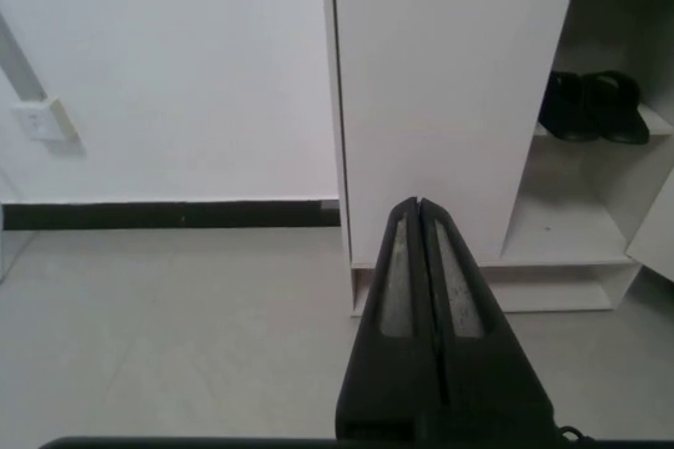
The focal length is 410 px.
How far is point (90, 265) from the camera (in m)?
0.954
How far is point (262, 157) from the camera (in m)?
0.936
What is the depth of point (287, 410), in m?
0.725
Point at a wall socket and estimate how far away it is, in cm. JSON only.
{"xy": [41, 116], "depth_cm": 82.9}
